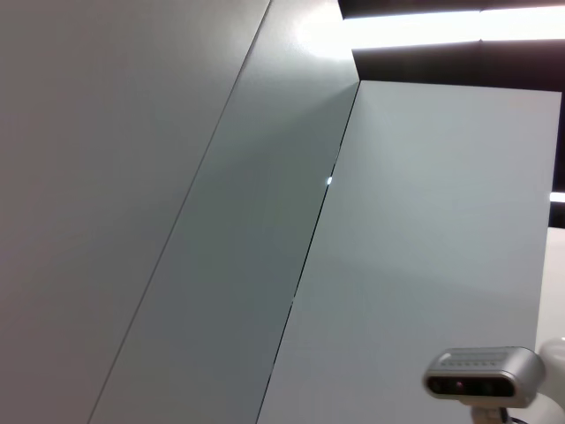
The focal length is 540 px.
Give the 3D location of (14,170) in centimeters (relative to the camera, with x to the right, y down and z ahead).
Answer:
(-21.2, -3.5, 43.9)

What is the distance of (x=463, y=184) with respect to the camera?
1018 millimetres

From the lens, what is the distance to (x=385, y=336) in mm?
919

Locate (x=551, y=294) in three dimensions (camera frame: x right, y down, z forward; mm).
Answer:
(1480, 433, 2929)

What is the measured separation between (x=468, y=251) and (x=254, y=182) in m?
0.412

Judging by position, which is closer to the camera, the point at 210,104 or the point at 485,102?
the point at 210,104

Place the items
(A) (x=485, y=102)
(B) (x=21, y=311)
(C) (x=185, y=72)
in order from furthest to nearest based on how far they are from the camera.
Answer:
(A) (x=485, y=102)
(C) (x=185, y=72)
(B) (x=21, y=311)

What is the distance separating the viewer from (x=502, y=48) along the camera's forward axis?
3426 millimetres

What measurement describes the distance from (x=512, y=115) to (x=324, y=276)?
48.7 centimetres

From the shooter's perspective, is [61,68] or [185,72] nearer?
[61,68]

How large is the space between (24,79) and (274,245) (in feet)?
1.728

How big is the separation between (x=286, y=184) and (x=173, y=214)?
1.040 feet

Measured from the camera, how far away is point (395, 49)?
3.837 m

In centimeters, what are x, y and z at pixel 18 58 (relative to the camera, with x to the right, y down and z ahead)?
(-20.5, -12.4, 43.2)

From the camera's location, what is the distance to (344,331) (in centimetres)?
94.1

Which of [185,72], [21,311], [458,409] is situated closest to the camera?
[21,311]

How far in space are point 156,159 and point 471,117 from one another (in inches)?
28.54

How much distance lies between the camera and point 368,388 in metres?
0.882

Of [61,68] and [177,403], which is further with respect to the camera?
[177,403]

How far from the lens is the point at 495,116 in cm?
106.9

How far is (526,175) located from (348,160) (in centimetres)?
33.5

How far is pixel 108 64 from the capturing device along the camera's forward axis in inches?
20.43

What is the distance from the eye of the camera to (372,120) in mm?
1151
